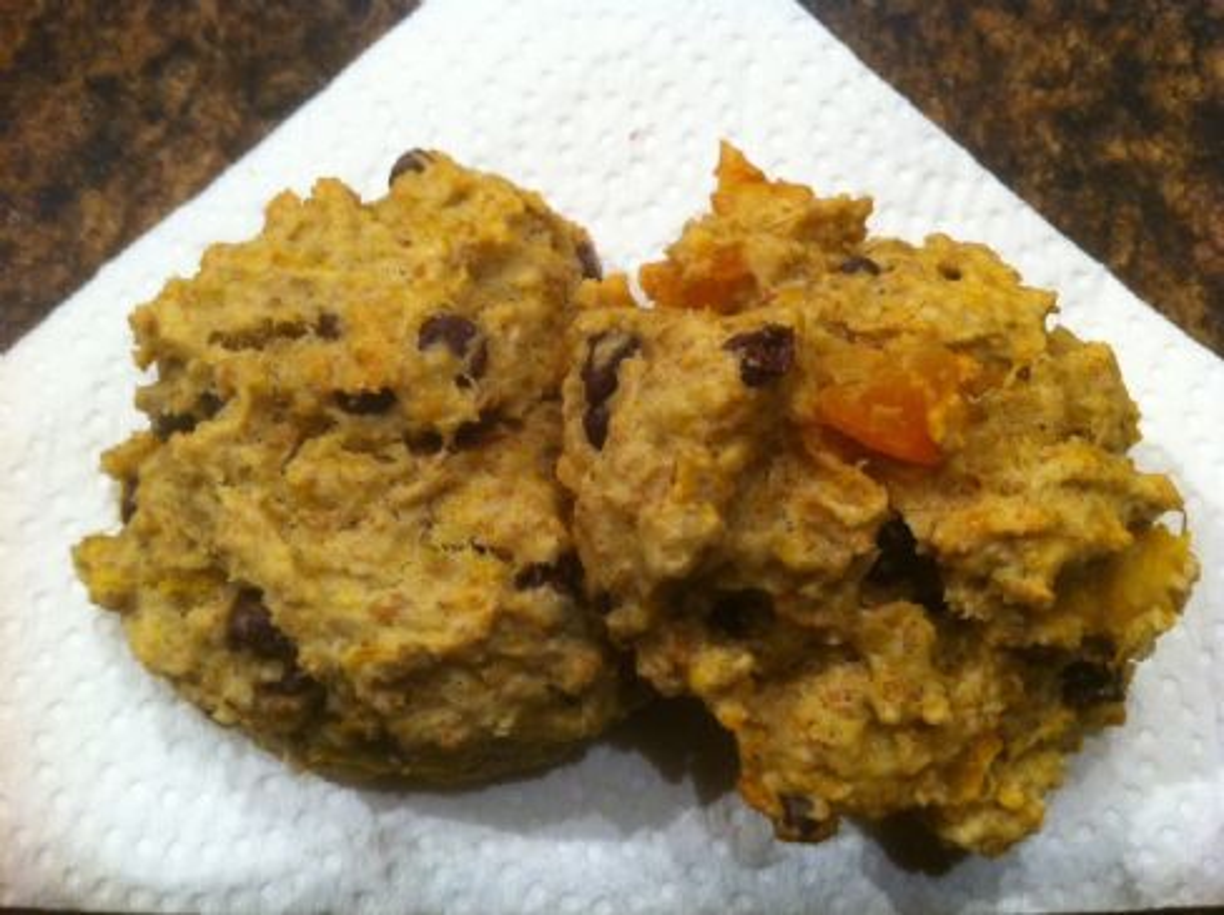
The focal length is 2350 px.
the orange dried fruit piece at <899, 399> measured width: 1.2 centimetres
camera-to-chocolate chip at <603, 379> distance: 25.9 centimetres
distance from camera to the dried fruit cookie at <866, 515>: 25.1 centimetres
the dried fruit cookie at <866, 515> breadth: 7.2 centimetres
